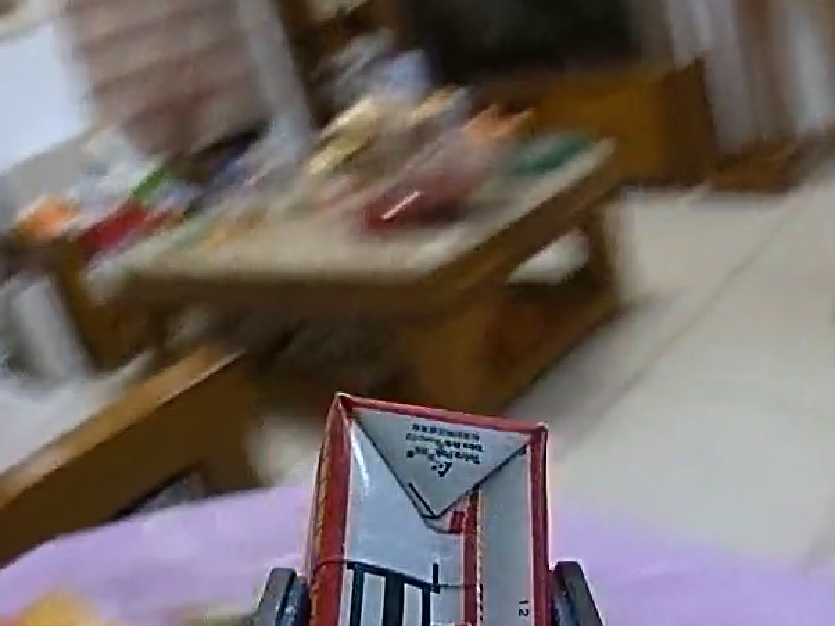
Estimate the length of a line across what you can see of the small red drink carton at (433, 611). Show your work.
True size ≈ 3.1 cm
Opposite edges: (308, 600), (554, 623)
Size in pixels = √((554 − 308)² + (623 − 600)²) = 247 px
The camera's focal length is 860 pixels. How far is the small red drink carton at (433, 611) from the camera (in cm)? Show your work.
Distance = focal length × true size ÷ size in pixels = 860 × 3.1 ÷ 247 = 10.8 cm
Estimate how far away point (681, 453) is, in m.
1.75
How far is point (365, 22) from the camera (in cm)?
410.0
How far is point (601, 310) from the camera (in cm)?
231.9
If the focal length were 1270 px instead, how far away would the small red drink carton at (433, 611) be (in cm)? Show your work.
Distance = focal length × true size ÷ size in pixels = 1270 × 3.1 ÷ 247 = 15.9 cm
